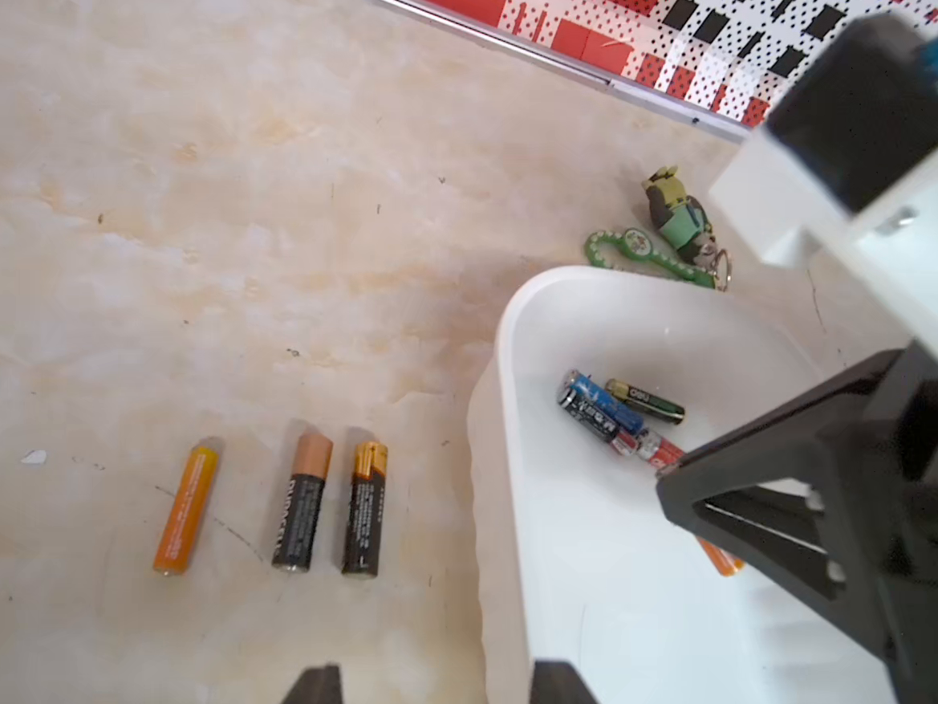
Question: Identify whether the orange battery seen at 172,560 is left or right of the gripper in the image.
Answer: For the orange battery seen at 172,560, it's left.

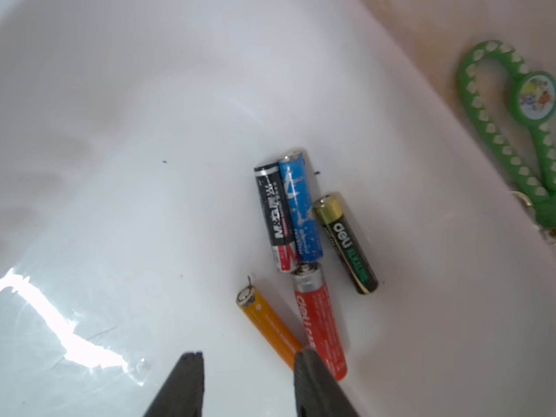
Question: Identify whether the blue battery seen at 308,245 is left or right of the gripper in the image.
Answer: For the blue battery seen at 308,245, it's right.

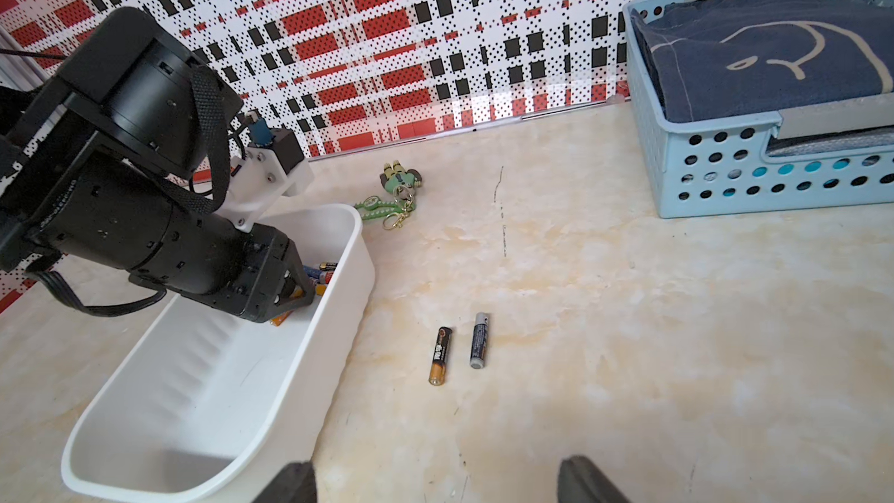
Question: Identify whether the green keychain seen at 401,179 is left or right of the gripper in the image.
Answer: For the green keychain seen at 401,179, it's left.

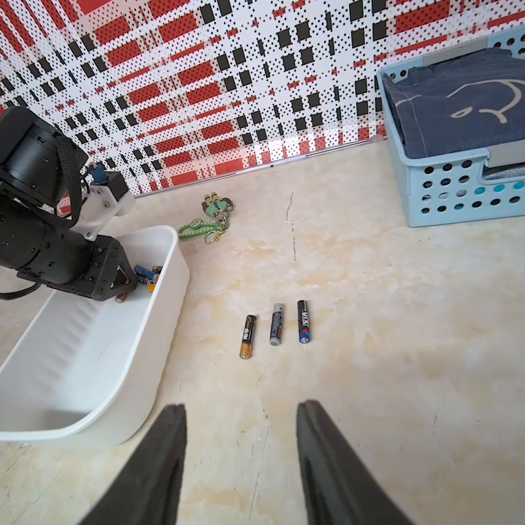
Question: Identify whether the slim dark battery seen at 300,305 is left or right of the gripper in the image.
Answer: For the slim dark battery seen at 300,305, it's right.

